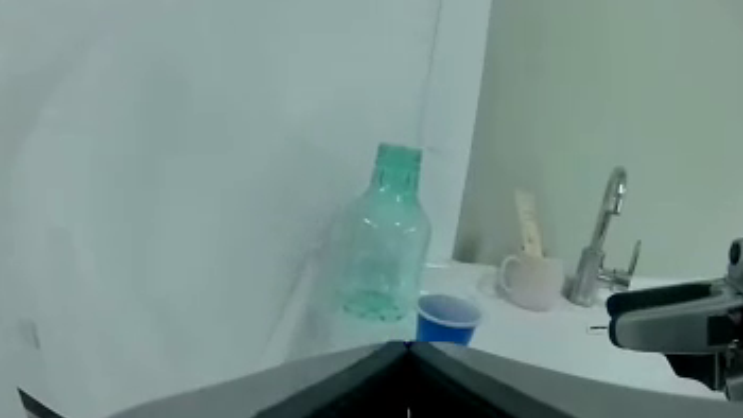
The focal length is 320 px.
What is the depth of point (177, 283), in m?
0.56
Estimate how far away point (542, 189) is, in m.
0.74
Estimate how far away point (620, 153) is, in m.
0.75
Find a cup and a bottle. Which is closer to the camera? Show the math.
Cup: pixel (451, 321), depth ≈ 30.3 cm
Bottle: pixel (387, 236), depth ≈ 42.4 cm
Comparison: 30.3 < 42.4
Closer to the camera: cup
